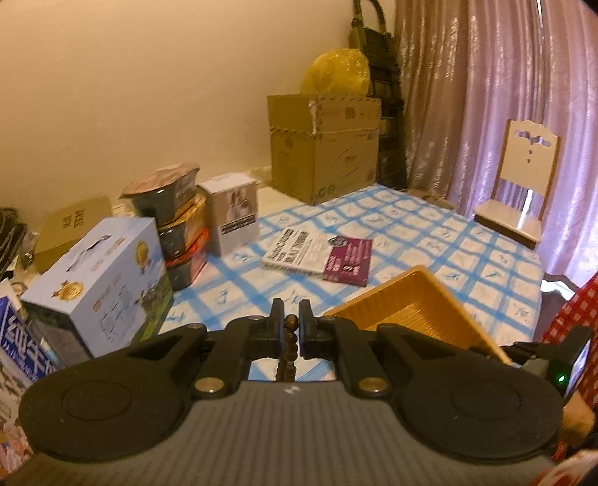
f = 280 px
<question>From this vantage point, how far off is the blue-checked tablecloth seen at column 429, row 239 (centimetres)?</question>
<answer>80</answer>
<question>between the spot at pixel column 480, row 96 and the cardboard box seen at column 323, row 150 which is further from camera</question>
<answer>spot at pixel column 480, row 96</answer>
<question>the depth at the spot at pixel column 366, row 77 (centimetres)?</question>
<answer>127</answer>
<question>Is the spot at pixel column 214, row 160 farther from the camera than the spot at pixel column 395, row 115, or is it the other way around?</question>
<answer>spot at pixel column 395, row 115</answer>
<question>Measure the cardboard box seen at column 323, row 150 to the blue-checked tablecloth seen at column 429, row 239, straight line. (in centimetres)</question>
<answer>47</answer>
